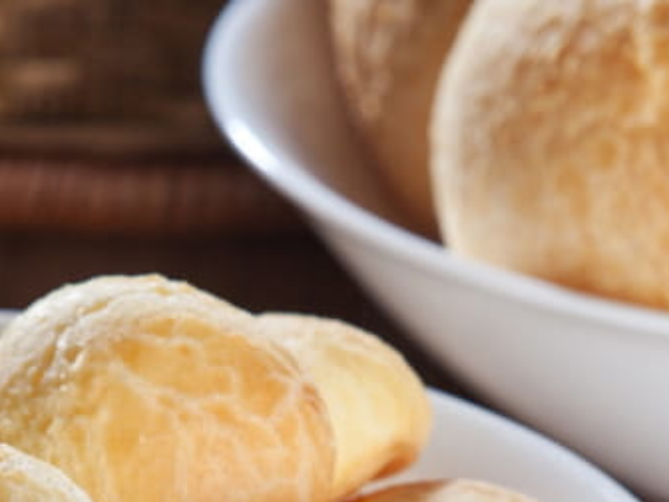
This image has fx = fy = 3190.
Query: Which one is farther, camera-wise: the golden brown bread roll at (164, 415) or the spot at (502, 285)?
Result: the spot at (502, 285)
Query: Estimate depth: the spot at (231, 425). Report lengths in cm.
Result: 44.5 centimetres
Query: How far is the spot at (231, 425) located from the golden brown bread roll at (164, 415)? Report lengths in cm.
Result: 1.0 centimetres
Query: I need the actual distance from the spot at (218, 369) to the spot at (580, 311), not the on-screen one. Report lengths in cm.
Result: 15.2 centimetres
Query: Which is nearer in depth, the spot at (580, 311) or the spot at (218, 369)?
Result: the spot at (218, 369)
